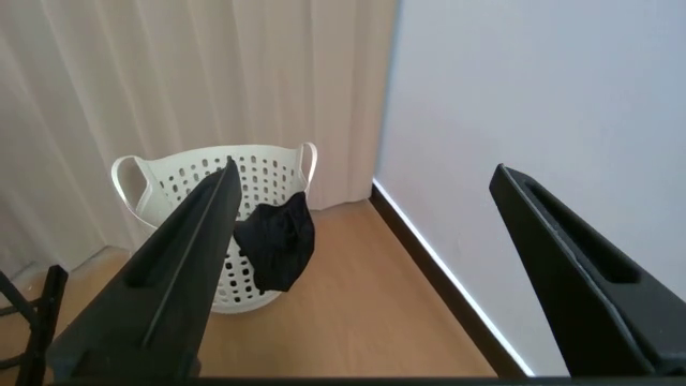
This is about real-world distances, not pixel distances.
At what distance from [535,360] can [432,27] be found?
0.754 m

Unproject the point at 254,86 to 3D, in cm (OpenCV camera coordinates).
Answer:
(-22.6, -27.3, 90.5)

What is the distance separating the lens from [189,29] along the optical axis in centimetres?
78.9

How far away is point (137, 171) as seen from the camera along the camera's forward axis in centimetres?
83.6

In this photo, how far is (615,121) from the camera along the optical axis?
19.33 inches

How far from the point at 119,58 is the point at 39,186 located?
1.276 ft

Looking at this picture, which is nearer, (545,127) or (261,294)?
(545,127)

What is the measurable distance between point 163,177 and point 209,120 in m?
0.191

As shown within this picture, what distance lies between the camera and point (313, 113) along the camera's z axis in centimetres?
100.3

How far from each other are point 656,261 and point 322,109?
790 millimetres

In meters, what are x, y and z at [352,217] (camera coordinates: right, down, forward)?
(0.034, 0.087, 1.252)

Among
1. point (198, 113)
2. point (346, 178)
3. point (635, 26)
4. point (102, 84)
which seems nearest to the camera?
point (635, 26)

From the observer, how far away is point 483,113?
71.9 centimetres

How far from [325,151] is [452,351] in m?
0.654

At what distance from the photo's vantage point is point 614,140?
0.497 m

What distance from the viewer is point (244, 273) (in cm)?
81.8

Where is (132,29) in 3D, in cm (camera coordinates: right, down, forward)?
(-44.7, -34.7, 74.3)

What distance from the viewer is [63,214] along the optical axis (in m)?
0.933

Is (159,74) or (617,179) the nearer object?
(617,179)

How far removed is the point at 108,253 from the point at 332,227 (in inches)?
27.62

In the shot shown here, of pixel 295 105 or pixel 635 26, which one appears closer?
pixel 635 26

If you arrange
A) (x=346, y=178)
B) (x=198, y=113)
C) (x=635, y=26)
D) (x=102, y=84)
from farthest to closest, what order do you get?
(x=346, y=178)
(x=198, y=113)
(x=102, y=84)
(x=635, y=26)

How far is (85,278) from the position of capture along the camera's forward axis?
3.326ft
